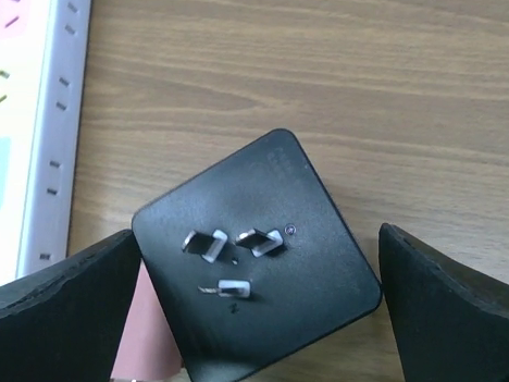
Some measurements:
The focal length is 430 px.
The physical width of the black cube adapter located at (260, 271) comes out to 5.6 centimetres.
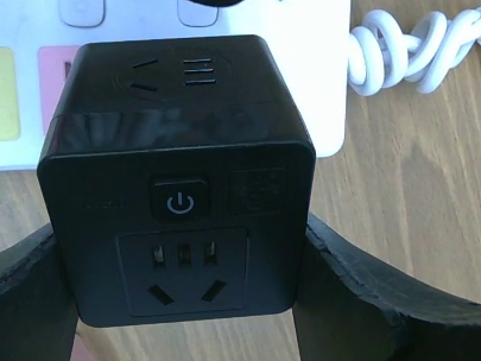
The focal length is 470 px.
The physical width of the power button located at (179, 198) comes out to 1.3 centimetres.
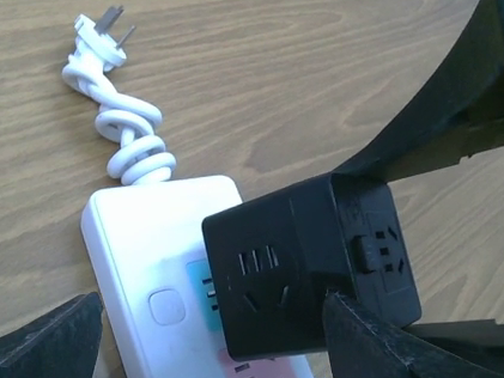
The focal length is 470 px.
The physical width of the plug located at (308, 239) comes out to 4.7 centimetres.
